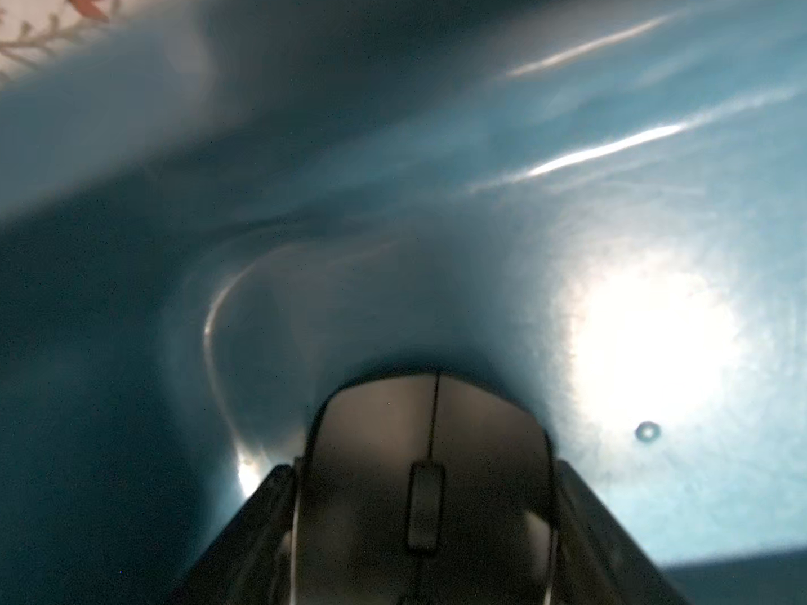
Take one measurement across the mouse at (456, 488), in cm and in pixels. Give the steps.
True span ≈ 5.5 cm
Endpoints: (299, 488), (553, 488)
Span in pixels = 553 − 299 = 254 px
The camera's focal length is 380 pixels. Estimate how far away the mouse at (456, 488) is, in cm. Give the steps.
Depth = focal length × true span ÷ span in pixels = 380 × 5.5 ÷ 254 = 8.2 cm
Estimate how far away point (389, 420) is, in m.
0.08
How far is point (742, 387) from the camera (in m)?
0.09
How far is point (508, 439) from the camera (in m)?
0.08
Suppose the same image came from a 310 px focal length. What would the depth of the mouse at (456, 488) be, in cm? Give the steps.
Depth = focal length × true span ÷ span in pixels = 310 × 5.5 ÷ 254 = 6.7 cm
